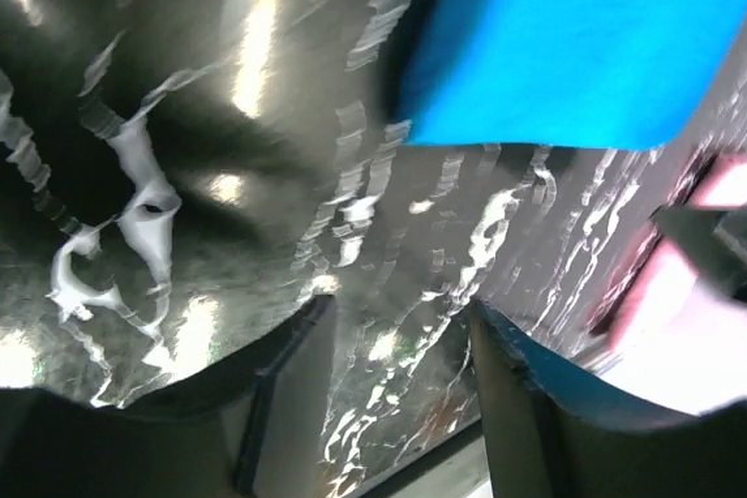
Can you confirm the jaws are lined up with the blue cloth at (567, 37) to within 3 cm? no
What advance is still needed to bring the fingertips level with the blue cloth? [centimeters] It's 7.4 cm.
